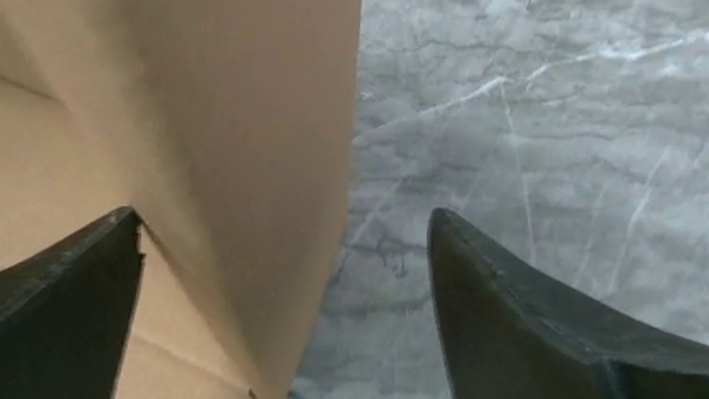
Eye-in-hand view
Measured left/right from the fingertips, the cardboard at column 0, row 64 sits 105 millimetres to the left.
Along the tool axis, the cardboard at column 0, row 64 sits beyond the tool tip by 90 millimetres.
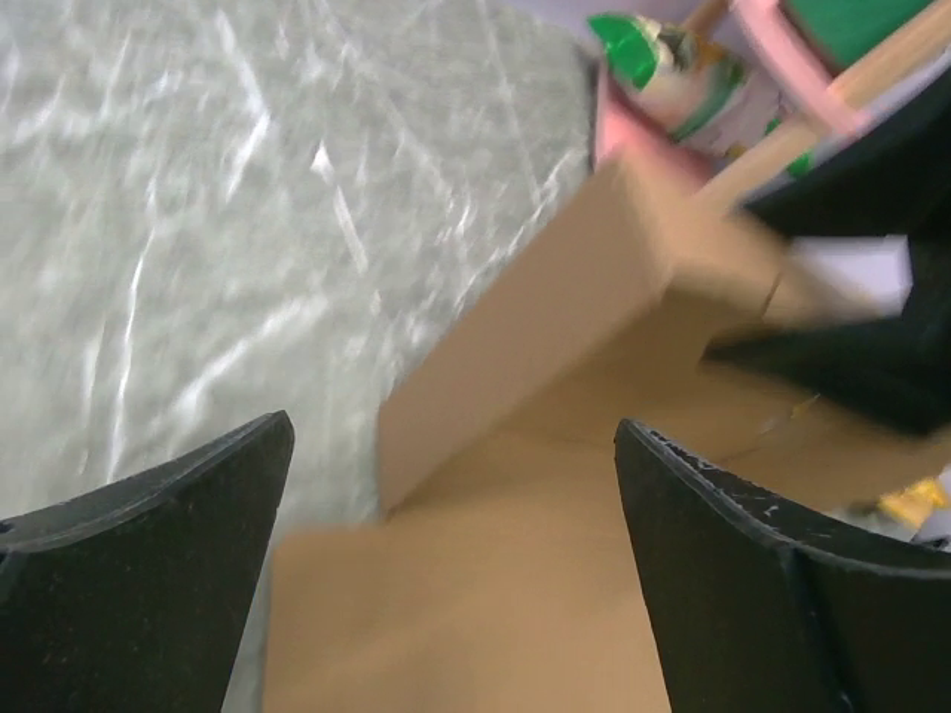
Measured left/right from the fingertips, the cardboard at column 491, row 600 sits 15 millimetres to the right.
Along the tool axis, the cardboard at column 491, row 600 sits beyond the tool tip by 11 millimetres.
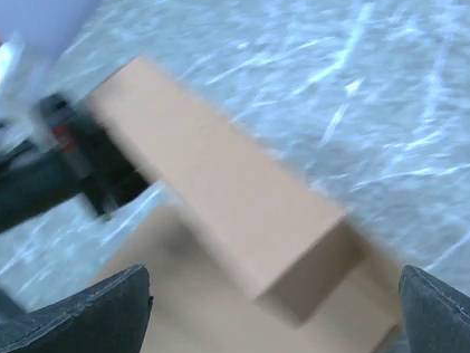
Along the tool axis, the cardboard at column 285, row 240 sits beyond the tool tip by 57 millimetres.
